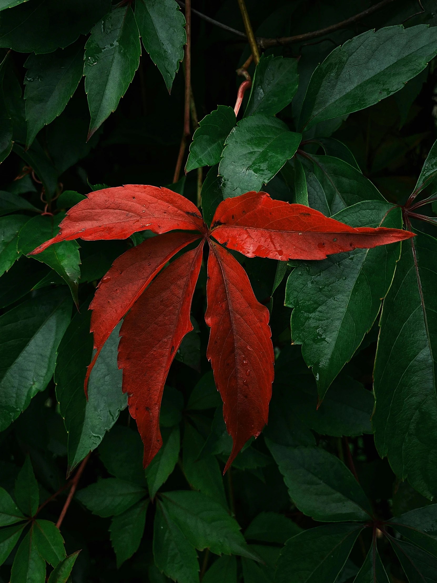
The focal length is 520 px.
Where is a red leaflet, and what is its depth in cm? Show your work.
Location: (238, 348)
Edges: (220, 247), (226, 469)
Size in pixels = sqrt((226 - 220)**2 + (469 - 247)**2) = 222 px
Actual size ~ 8.9 cm
Distance from the camera = focal length * actual size / size in pixels = 520 * 8.9 / 222 = 20.8 cm
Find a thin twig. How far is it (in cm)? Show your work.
Location: (72, 490)
Edges: (57, 527), (90, 452)
Size in pixels = sqrt((90 - 57)**2 + (527 - 452)**2) = 82 px
Actual size ~ 5.0 cm
Distance from the camera = focal length * actual size / size in pixels = 520 * 5.0 / 82 = 31.7 cm
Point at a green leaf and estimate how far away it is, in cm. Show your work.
Location: (341, 295)
Edges: (320, 398), (383, 202)
Size in pixels = sqrt((383 - 320)**2 + (398 - 202)**2) = 206 px
Actual size ~ 8.8 cm
Distance from the camera = focal length * actual size / size in pixels = 520 * 8.8 / 206 = 22.2 cm
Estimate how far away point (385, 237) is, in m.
0.197
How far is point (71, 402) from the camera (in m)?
0.270
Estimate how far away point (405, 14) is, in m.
0.316
